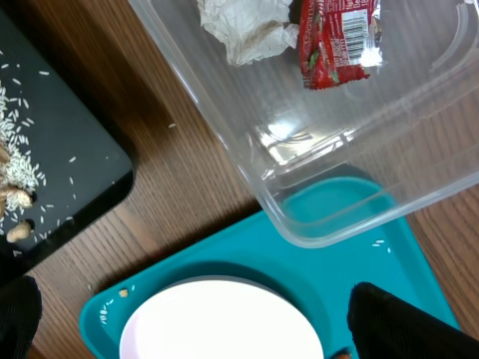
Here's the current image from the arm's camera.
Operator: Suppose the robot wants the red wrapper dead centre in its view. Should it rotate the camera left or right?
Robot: Right.
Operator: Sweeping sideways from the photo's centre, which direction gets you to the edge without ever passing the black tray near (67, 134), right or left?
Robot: Right.
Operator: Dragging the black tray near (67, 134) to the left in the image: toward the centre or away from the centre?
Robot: Away from the centre.
